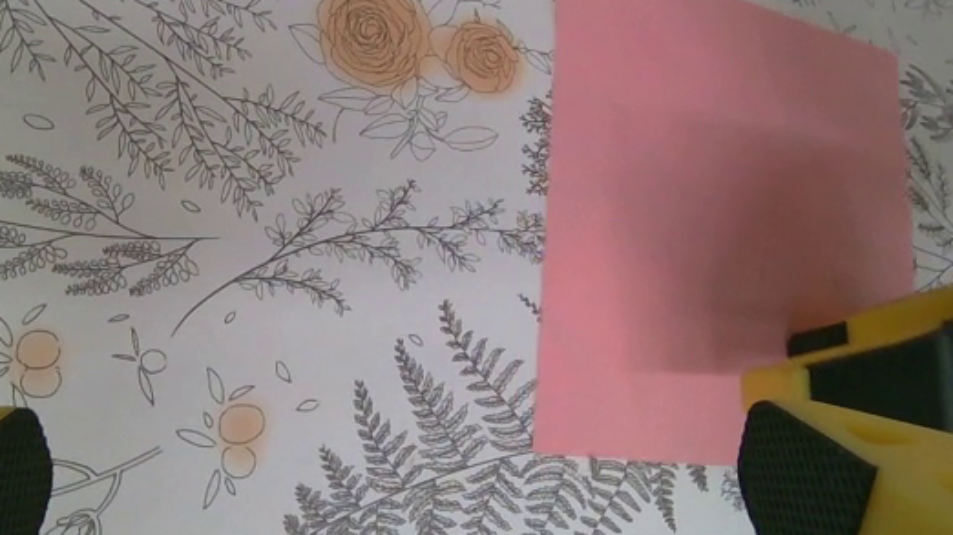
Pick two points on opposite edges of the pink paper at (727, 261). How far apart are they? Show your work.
True size ≈ 18.8 cm
Edges: (717, 462), (742, 2)
Size in pixels = √((742 - 717)² + (462 - 2)²) = 461 px
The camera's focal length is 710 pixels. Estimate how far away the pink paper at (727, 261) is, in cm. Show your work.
Distance from the camera = focal length × true size / size in pixels = 710 × 18.8 / 461 = 29.0 cm
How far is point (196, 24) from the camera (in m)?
0.22
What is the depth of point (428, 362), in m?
0.22
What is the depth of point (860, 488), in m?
0.07
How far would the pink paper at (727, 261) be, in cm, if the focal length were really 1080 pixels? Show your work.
Distance from the camera = focal length × true size / size in pixels = 1080 × 18.8 / 461 = 44.0 cm
